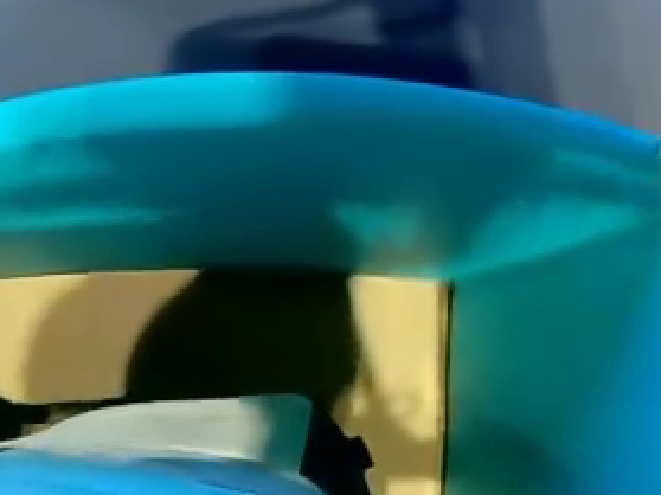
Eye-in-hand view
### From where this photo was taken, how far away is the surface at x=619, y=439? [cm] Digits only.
7.9

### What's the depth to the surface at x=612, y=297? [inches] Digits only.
3.5

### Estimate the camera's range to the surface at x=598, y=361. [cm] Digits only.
9.1

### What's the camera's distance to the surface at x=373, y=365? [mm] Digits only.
192

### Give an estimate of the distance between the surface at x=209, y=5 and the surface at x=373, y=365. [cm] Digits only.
18.3

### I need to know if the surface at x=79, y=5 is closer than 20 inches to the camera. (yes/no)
Yes

